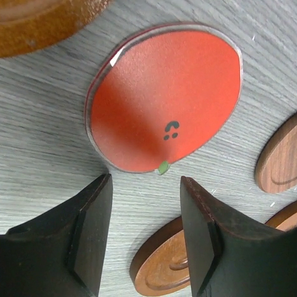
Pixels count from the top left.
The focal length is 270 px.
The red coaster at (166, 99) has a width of 8.5 cm.
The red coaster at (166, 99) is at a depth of 13.1 cm.
